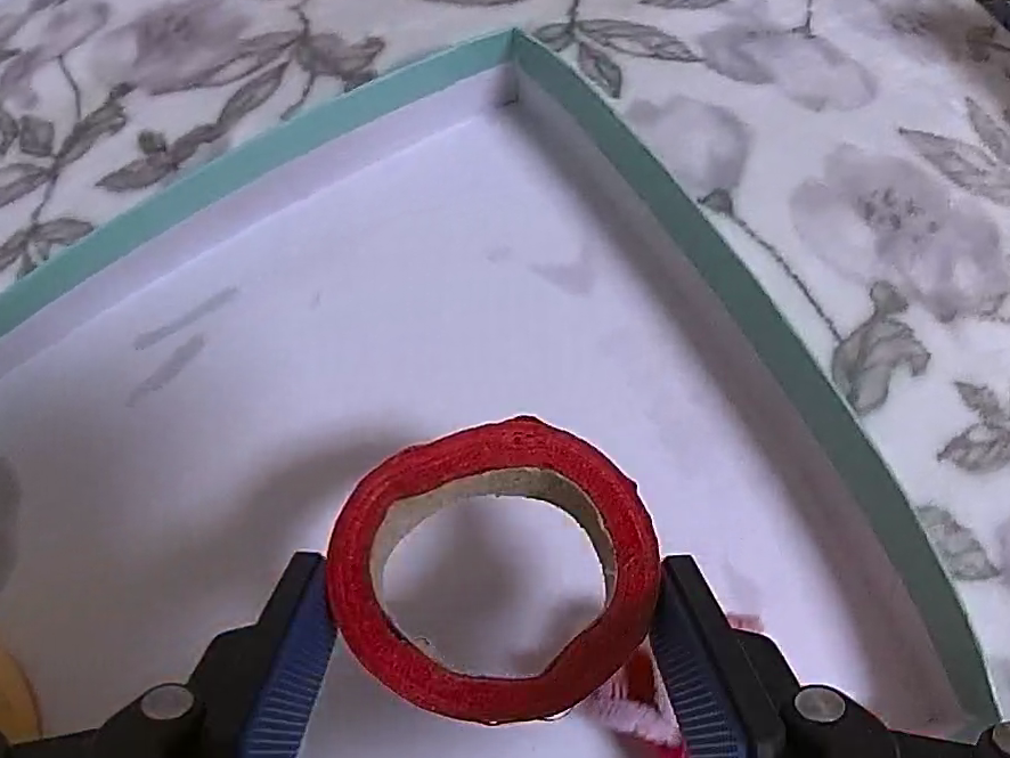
The span of the red tape roll near (519,456) from edge to edge is 0.054 m.
Going straight from the red tape roll near (519,456) to the white tray near (456,245) covers 0.093 m.
The white tray near (456,245) lies at roughly 0.195 m from the camera.
